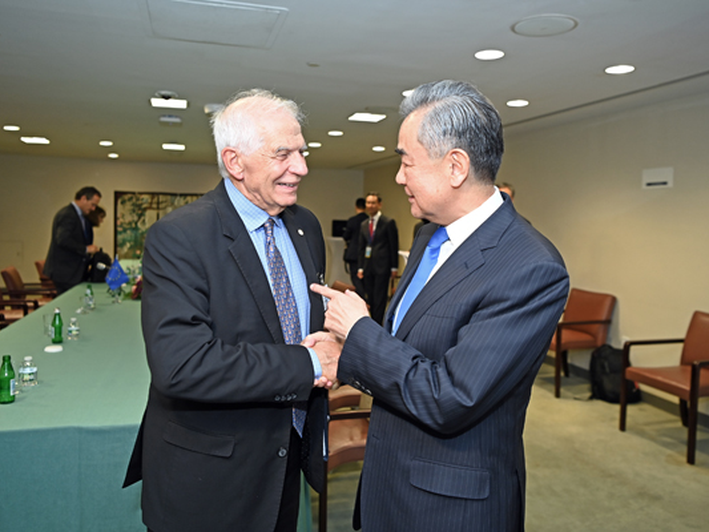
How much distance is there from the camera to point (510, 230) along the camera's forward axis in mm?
1435

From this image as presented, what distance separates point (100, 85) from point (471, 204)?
5.10m

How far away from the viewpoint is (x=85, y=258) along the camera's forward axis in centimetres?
658

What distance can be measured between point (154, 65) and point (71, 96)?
76.3 inches

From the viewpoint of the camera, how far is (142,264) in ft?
4.93

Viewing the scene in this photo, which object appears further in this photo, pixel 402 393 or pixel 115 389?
pixel 115 389

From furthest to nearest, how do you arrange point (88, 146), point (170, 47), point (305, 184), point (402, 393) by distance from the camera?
point (305, 184) > point (88, 146) > point (170, 47) > point (402, 393)

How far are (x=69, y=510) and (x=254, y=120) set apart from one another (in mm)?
1585

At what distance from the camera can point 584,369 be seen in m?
6.59

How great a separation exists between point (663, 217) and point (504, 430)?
16.5 feet

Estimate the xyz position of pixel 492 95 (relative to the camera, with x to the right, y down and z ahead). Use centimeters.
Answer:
(131, -162, 543)

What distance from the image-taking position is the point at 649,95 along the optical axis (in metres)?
5.20

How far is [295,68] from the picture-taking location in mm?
4656

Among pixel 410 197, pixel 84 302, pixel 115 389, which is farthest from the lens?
pixel 84 302

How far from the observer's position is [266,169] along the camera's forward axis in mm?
1589

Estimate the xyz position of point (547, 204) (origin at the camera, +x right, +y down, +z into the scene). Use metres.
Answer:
(2.46, -0.79, 7.28)

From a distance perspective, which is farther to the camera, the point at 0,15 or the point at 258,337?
the point at 0,15

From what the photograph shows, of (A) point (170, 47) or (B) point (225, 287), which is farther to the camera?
(A) point (170, 47)

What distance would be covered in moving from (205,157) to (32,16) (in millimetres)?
9278

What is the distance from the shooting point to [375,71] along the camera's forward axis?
4.70 m

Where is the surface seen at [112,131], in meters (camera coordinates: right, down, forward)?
(-3.67, -2.05, 8.66)

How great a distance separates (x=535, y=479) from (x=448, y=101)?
127 inches

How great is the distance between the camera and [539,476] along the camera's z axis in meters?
3.92
